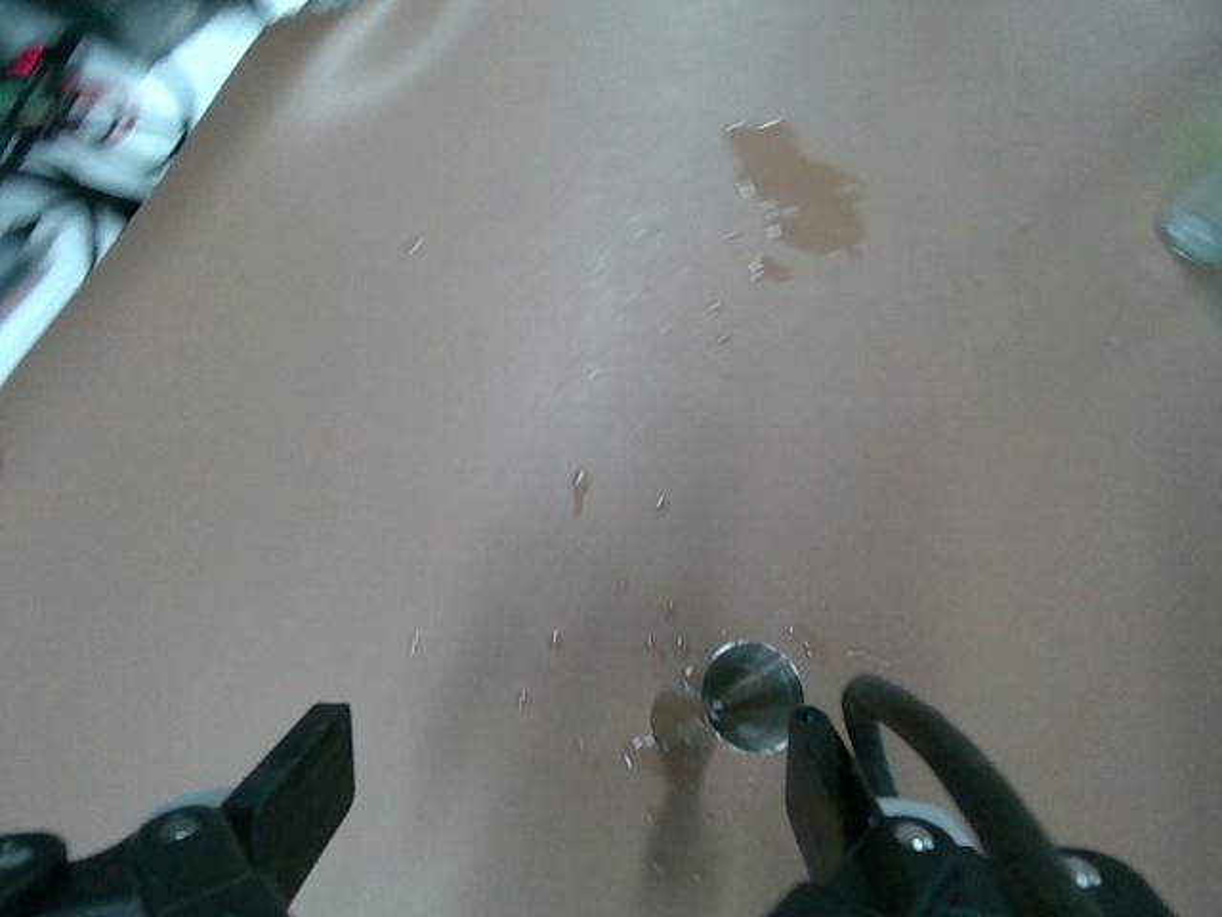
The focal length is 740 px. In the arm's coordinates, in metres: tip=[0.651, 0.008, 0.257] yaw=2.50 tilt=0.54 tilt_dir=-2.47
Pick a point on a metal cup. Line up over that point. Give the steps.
Metal cup: pixel (760, 669)
Spot straight below the gripper: (530, 784)
Offset right in the image ≈ 0.095 m
Offset up in the image ≈ 0.043 m
Image right, in the arm's axes = (cos(yaw), sin(yaw)) = (cos(2.50), sin(2.50)) = (-0.801, 0.598)
Image up, in the arm's axes = (-sin(yaw), cos(yaw)) = (-0.598, -0.801)
Move = offset right · image right + offset up · image up = 0.095 · (-0.801, 0.598) + 0.043 · (-0.598, -0.801) = (-0.102, 0.022) m
Target = tip + move = (0.651, 0.008) + (-0.102, 0.022) = (0.549, 0.030) m
Distance to move = √((-0.102)² + 0.022²) = 0.104 m
Lined up already (within 0.02 m)? 0.104 ≥ 0.02, so no
